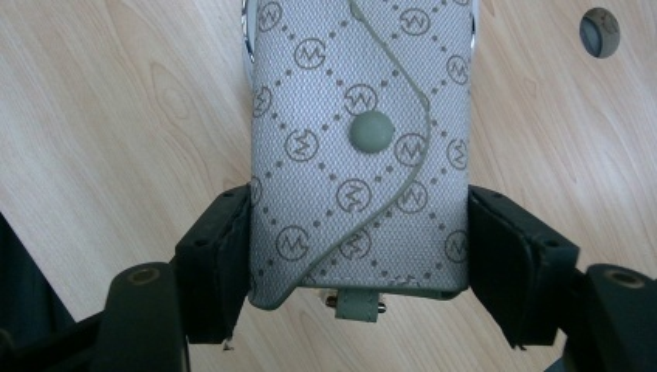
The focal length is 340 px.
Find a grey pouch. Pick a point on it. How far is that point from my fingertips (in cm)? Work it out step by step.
Where the fingertips would meet: pixel (354, 211), depth ~ 11.2 cm
Grey pouch: pixel (361, 78), depth ~ 8.4 cm
Forward = object depth - fingertip depth = 8.4 - 11.2 = -2.8 cm
Right of the fingertips ~ 0.0 cm
Down from the fingertips ~ -3.6 cm
Distance = sqrt(forward**2 + right**2 + down**2) = sqrt((-2.8)**2 + 0.0**2 + (-3.6)**2) = 4.6 cm
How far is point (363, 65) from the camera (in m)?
0.085
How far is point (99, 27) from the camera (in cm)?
23.0
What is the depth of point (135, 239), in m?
0.235
